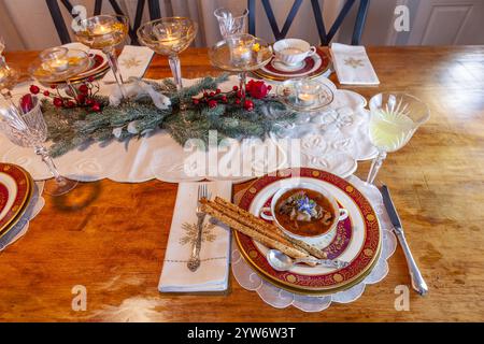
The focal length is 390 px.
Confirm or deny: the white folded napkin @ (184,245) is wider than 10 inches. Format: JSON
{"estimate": false}

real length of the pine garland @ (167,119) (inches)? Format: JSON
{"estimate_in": 24.0}

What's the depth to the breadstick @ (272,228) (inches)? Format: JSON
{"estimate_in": 27.8}

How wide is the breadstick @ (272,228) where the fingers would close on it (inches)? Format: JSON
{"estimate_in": 0.5}

